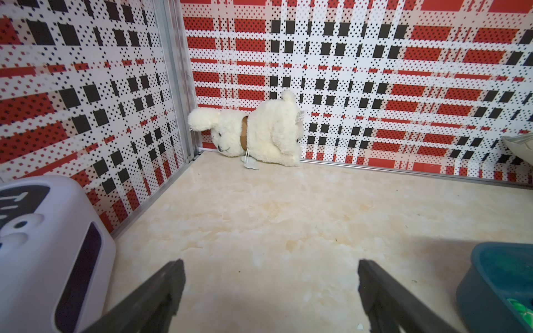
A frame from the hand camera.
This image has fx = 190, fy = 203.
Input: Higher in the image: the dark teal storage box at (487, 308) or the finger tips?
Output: the finger tips
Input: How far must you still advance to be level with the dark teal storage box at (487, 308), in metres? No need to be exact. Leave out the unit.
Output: 0.03
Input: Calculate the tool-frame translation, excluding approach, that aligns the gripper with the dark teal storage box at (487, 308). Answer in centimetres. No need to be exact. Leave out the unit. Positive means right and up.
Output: +20, -10
